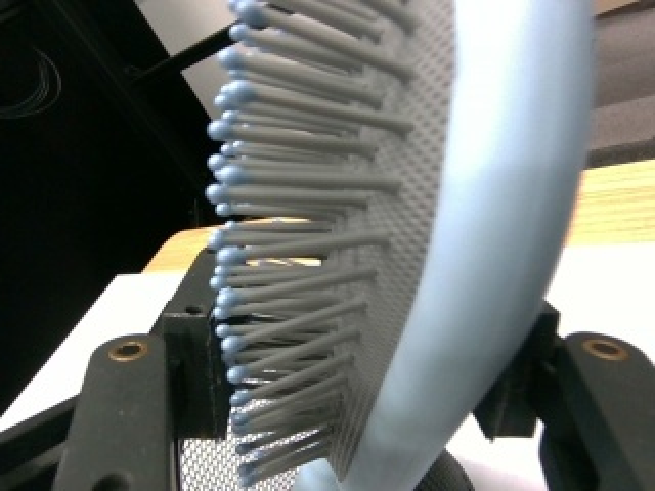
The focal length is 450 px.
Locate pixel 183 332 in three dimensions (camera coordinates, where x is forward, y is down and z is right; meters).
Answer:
(0.076, 0.015, -0.025)

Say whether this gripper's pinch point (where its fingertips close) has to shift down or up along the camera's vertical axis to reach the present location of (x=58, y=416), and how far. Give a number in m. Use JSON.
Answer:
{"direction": "down", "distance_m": 0.019}

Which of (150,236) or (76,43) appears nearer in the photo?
(76,43)

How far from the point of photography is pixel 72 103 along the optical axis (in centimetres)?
123.5

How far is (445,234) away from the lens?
0.050 m

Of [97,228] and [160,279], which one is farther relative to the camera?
[97,228]

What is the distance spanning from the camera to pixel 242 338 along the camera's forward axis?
0.073 metres

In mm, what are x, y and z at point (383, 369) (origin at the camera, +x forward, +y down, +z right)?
(65, 18, 8)

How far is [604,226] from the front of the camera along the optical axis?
28.7cm

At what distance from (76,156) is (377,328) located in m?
1.409

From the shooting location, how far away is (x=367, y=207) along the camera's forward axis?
0.066 meters

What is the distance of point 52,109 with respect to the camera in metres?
1.195

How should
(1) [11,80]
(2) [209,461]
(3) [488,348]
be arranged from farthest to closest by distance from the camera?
1. (1) [11,80]
2. (2) [209,461]
3. (3) [488,348]

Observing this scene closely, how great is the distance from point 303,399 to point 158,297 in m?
0.406

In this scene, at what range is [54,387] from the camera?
41.1 centimetres

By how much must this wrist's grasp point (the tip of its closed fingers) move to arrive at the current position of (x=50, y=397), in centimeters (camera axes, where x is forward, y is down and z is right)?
(28.8, 13.7, -26.3)

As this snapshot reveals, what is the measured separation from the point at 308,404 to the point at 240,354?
0.015 metres

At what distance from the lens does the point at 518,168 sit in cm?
4.5

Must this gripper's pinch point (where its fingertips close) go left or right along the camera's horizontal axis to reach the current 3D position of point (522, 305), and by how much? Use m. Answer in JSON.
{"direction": "right", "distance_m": 0.020}

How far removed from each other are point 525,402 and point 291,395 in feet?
0.135

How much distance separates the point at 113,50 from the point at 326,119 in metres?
1.387

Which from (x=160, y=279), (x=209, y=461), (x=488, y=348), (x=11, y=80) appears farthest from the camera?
(x=11, y=80)

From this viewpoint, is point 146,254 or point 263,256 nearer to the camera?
point 263,256

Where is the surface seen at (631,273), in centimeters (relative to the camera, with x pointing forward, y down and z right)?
(23.4, 1.4, 15.4)

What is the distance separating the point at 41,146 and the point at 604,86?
1643mm

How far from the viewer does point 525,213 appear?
47mm

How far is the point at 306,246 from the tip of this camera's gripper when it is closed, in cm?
4.2
